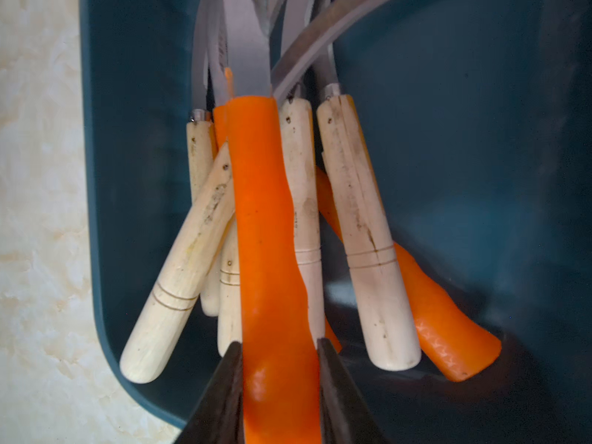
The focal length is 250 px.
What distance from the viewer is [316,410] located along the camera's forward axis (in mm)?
86

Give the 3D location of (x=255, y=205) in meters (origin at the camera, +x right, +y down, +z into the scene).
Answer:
(-0.015, -0.006, 0.088)

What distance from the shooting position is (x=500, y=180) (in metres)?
0.143

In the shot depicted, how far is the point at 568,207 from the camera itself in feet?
0.418

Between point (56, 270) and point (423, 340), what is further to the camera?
point (56, 270)

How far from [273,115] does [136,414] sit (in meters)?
0.312

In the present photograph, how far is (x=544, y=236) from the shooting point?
0.137 m

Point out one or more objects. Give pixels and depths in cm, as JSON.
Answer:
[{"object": "storage box", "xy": [119, 154], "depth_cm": 14.1}, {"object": "orange sickle", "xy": [265, 211], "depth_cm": 8.8}]

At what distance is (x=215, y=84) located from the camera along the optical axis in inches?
6.64

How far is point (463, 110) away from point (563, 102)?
0.042 m

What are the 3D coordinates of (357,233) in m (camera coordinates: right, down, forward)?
(0.030, 0.005, 0.125)

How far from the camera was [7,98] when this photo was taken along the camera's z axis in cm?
25.1

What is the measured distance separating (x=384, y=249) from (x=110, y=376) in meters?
0.306

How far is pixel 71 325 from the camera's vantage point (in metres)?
0.263

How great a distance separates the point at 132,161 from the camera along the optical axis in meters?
0.148

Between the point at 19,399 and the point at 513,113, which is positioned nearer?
the point at 513,113

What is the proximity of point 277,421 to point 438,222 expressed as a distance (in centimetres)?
12.9

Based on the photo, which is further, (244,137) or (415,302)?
(415,302)
